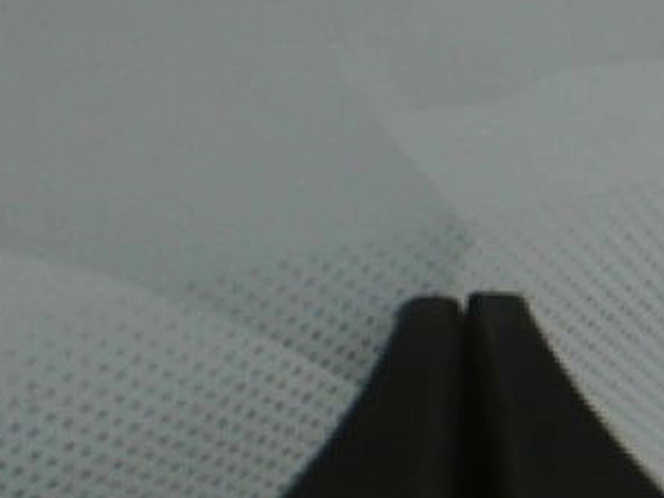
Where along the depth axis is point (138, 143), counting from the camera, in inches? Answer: 3.8 in from the camera.
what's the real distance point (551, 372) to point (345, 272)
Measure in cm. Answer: That's roughly 2.5 cm.
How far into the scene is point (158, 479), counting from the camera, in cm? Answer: That's 12.0 cm.
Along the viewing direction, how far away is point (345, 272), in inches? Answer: The depth is 4.5 in.
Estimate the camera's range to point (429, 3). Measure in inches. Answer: It's roughly 3.8 in from the lens.
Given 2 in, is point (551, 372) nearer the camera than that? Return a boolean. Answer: False
